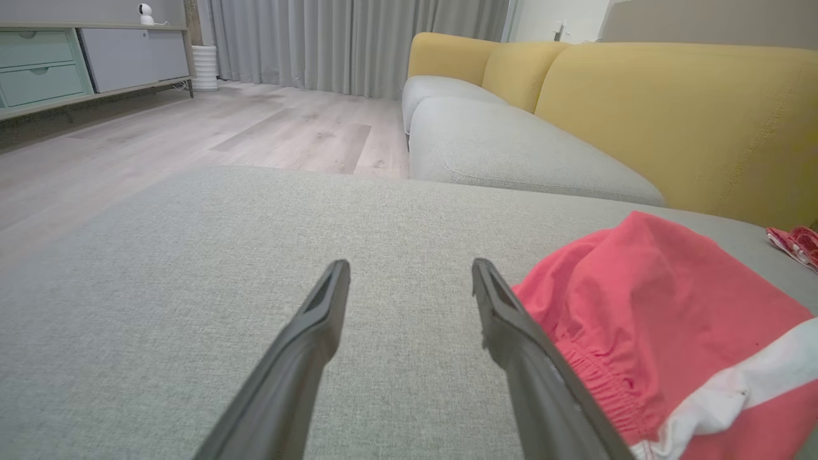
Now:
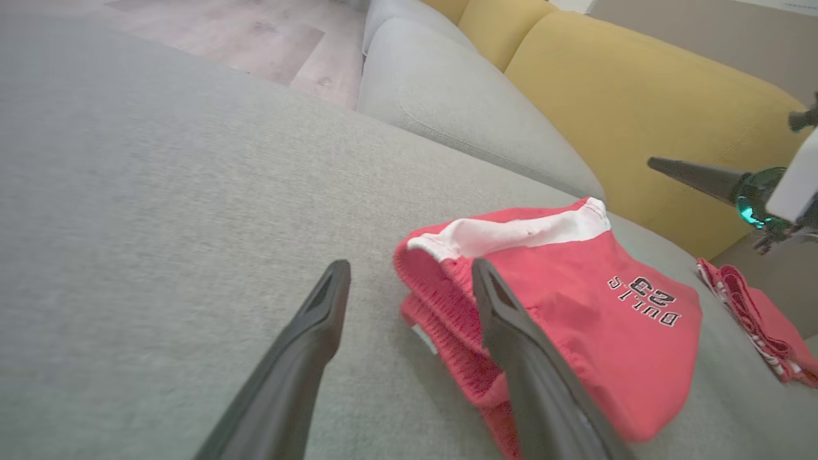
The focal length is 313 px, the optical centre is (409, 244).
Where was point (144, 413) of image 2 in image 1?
[346, 355]
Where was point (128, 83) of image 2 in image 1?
[278, 196]
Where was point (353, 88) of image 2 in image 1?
[403, 163]
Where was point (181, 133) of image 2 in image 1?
[318, 217]
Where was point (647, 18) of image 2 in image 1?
[659, 25]
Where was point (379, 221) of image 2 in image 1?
[451, 245]
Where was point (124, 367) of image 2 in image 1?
hidden
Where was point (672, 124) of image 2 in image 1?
[707, 113]
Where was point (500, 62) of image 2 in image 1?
[528, 106]
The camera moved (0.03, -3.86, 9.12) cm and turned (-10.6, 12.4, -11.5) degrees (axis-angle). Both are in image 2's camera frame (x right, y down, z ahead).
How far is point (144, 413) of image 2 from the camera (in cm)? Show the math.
Match in image 1: (346, 355)
Lens distortion: too large to triangulate
Depth ~ 10.7 cm
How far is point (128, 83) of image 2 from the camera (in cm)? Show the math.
Match in image 1: (278, 196)
Lens distortion: too large to triangulate
Depth ~ 22.5 cm
